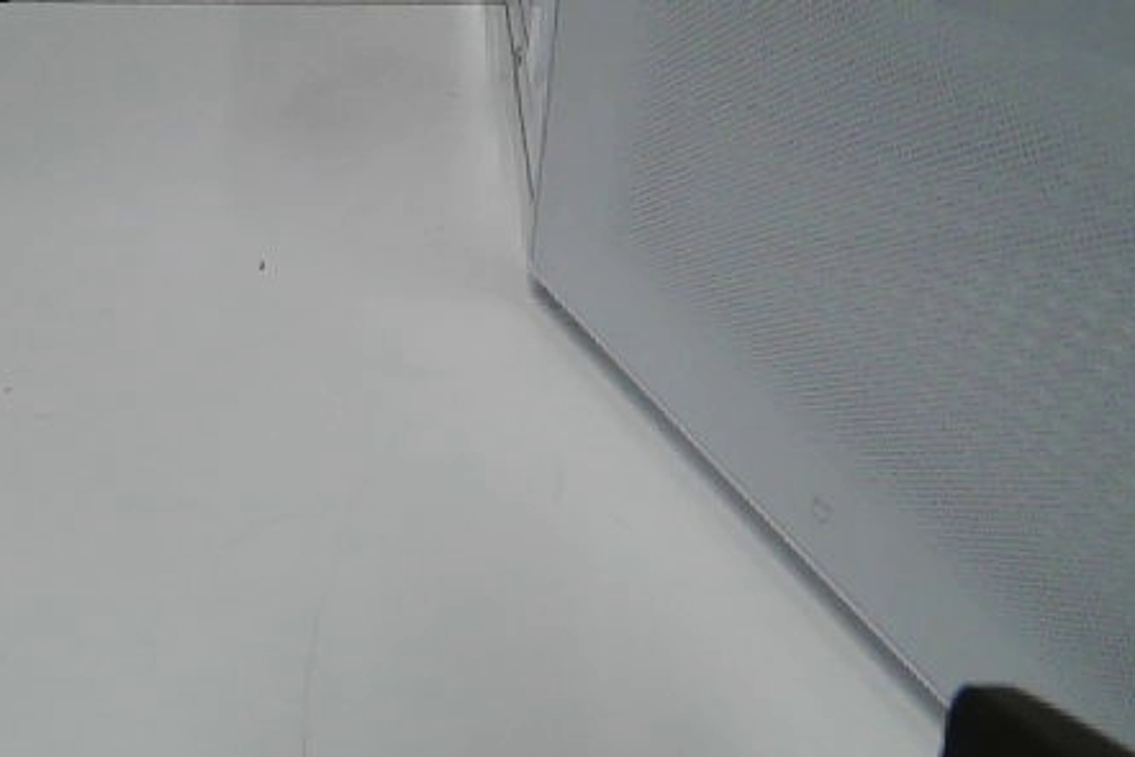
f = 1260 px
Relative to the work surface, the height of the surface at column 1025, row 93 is 19.9 cm.
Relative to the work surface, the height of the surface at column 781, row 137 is 14.7 cm.
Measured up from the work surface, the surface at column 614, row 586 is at 0.0 cm.
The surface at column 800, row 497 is 3.5 cm above the work surface.
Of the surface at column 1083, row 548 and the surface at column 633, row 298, the surface at column 1083, row 548 is higher.
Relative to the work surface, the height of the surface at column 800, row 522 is 2.4 cm.
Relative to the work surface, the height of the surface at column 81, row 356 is 0.0 cm.
